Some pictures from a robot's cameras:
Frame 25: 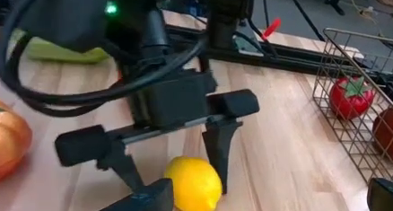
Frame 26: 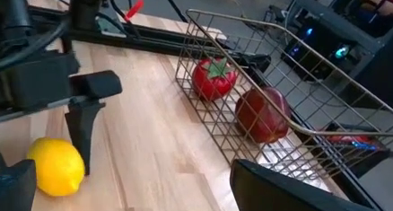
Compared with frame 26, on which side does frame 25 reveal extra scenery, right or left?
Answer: left
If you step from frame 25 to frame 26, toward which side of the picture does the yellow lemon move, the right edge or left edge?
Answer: left edge
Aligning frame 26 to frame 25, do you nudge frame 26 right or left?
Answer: right
